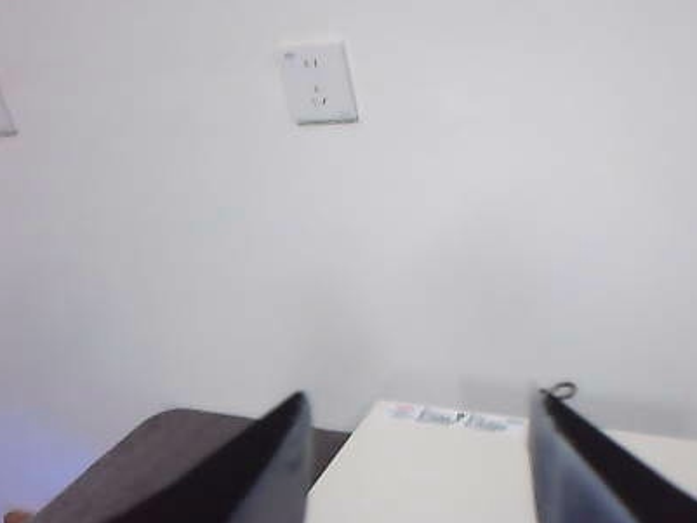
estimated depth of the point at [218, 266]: 113.5 centimeters.
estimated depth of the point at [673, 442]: 68.8 centimeters.
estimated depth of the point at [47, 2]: 106.8 centimeters.
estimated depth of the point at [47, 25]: 108.5 centimeters.
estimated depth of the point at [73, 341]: 136.3 centimeters.
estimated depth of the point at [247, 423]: 123.3 centimeters.
